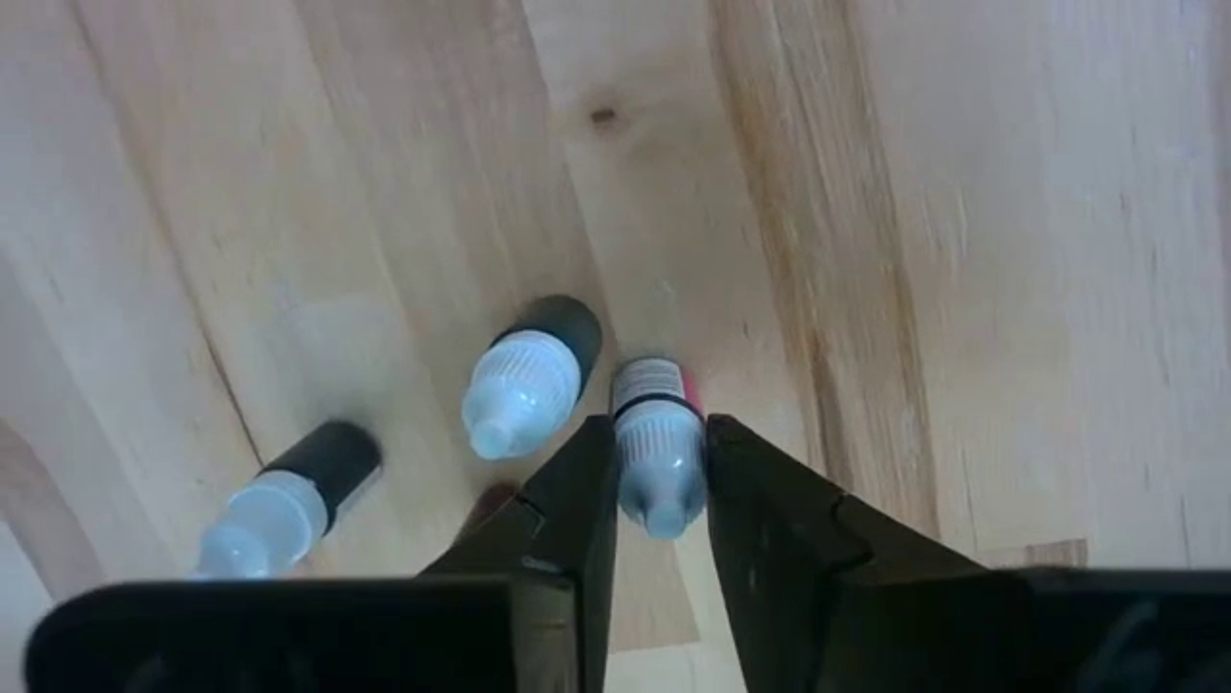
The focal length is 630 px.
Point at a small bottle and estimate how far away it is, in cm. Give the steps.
Pixel: (535, 364)
Endpoints: (494, 343), (568, 416)
Apparent span = √((568 - 494)² + (416 - 343)²) = 104 px
True span ≈ 1.7 cm
Depth = focal length × true span / apparent span = 630 × 1.7 / 104 = 10.3 cm
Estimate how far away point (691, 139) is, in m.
0.119
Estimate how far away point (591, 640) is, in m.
0.065
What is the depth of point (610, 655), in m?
0.158
